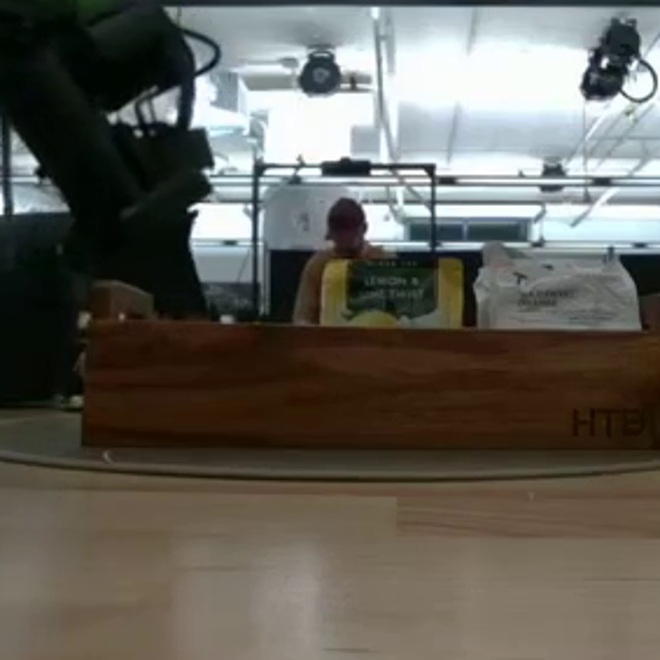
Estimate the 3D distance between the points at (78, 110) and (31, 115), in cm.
2.9
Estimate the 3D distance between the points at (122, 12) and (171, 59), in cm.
4.4
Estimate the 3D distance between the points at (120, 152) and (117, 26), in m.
0.09
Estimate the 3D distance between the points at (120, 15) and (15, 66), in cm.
8.6
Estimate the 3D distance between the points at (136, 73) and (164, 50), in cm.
2.7
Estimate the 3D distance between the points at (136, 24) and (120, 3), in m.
0.03
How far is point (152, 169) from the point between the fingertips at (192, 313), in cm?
11.3
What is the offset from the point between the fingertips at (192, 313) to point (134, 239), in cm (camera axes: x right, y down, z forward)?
-1.0, -5.0, -10.1
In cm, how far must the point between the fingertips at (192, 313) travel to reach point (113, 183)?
11.5
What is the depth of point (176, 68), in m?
0.56
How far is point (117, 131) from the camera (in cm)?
52.9
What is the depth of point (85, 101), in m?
0.52
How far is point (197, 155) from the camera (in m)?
0.56
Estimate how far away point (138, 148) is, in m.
0.53
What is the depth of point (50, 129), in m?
0.50
